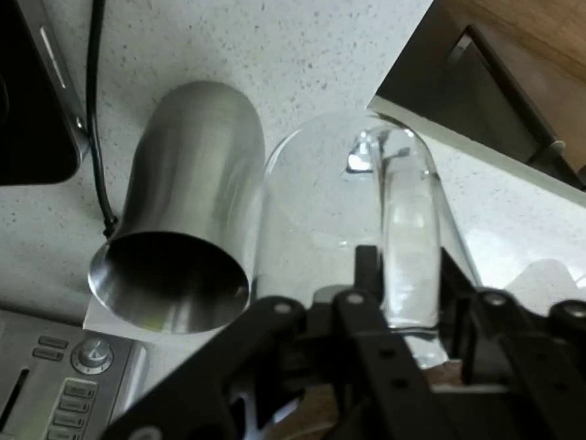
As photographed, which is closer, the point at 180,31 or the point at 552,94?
the point at 180,31

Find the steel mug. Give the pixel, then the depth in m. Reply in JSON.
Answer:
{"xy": [194, 180], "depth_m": 0.257}

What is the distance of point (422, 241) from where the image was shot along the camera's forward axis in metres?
0.156

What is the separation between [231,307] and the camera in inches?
10.94

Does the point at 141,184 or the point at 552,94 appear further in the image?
the point at 552,94

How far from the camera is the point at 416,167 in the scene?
0.582 feet

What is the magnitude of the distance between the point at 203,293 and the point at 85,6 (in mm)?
195

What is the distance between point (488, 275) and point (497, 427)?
1.403 ft

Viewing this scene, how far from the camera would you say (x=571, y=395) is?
0.083m

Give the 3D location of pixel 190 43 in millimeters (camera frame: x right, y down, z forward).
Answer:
(-68, -118, 327)

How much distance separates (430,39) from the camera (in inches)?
32.01

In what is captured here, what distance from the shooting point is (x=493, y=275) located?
48.1cm

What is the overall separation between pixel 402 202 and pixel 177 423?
0.109 meters

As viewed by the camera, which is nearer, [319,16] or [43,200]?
[319,16]

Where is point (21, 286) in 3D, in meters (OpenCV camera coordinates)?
(-0.272, 0.067, 0.495)

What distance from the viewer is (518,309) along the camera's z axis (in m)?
0.120

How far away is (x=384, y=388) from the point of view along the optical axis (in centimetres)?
8.5

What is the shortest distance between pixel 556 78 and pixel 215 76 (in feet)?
3.221
